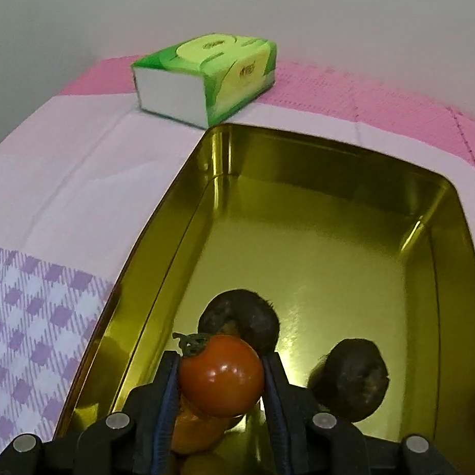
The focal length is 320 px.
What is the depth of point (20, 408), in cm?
14.7
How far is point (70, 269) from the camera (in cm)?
19.6
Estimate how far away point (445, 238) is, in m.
0.173
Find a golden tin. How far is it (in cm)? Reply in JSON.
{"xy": [332, 235], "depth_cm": 20.3}
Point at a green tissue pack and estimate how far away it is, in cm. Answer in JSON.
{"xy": [206, 79], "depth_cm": 23.0}
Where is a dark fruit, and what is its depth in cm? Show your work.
Pixel: (240, 319)
Opposite edges: (207, 305), (278, 333)
Size in pixels = sqrt((278 - 207)^2 + (333 - 305)^2) = 76 px
True size ≈ 3.6 cm
Depth = focal length * true size / size in pixels = 320 * 3.6 / 76 = 15.2 cm
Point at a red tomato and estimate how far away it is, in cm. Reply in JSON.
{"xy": [220, 376], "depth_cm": 10.0}
